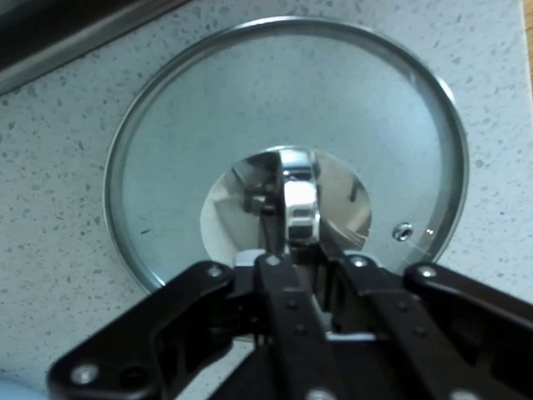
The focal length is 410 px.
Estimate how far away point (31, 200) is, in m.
0.21
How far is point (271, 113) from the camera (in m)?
0.20
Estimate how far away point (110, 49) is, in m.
0.18
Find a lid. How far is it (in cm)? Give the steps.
Position in the image: (299, 82)
Opposite edges: (108, 161), (463, 135)
Apparent size = √((463 − 108)² + (161 − 135)²) = 356 px
Physical size ≈ 17.7 cm
Depth = focal length × physical size ÷ apparent size = 410 × 17.7 ÷ 356 = 20.4 cm
